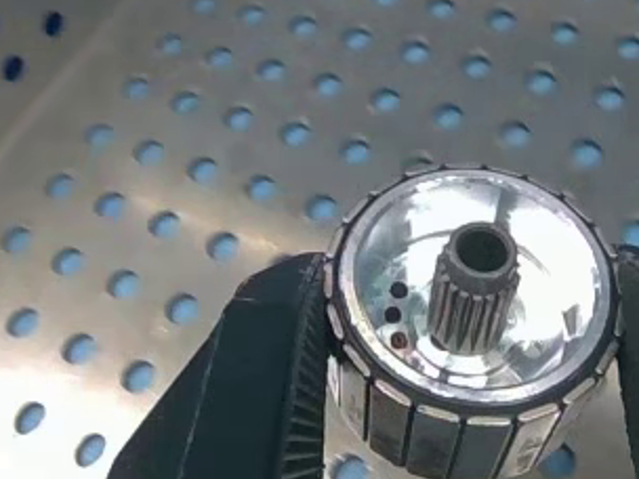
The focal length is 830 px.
What's the distance from my viewpoint to pixel (x=406, y=257), in inches? Round it. Leave out the unit.
Answer:
4
How far does pixel (x=301, y=320) lie from the point of view of this shot, in inches? Round it. Leave out the unit.
Answer:
3
Distance, pixel (x=22, y=454) to pixel (x=406, y=257), in inches? Round it. Leave out the unit.
Answer:
4
